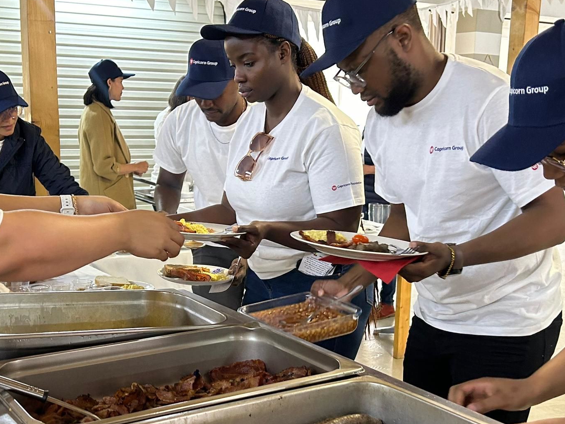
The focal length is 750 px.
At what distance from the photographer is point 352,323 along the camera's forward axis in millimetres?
2030

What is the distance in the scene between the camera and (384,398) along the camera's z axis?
1.41 metres

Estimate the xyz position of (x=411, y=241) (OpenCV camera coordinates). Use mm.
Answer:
(365, 86, 2165)

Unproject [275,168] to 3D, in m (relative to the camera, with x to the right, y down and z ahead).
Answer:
(-0.03, -0.15, 2.66)

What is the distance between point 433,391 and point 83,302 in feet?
3.57

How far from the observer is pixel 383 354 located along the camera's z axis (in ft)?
17.8

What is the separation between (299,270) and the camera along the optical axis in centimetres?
265

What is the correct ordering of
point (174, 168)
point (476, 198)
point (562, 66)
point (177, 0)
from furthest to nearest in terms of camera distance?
point (177, 0) → point (174, 168) → point (476, 198) → point (562, 66)

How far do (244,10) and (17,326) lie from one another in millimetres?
1285

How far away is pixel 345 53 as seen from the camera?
6.72 ft

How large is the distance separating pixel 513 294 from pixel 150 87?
24.8 ft

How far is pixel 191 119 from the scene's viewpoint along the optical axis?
3.50 m

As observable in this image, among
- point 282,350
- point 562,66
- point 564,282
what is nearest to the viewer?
point 562,66

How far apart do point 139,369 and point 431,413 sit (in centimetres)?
67

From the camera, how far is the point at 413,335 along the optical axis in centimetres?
235

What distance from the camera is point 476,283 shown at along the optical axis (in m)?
2.14

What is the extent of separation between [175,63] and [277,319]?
25.3ft

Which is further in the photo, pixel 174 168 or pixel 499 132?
pixel 174 168

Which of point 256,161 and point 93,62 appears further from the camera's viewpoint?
point 93,62

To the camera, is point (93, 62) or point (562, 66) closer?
point (562, 66)

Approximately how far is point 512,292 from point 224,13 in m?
6.44

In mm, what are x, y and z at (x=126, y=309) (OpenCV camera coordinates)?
(-444, 279, 2115)

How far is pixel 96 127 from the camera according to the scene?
560cm
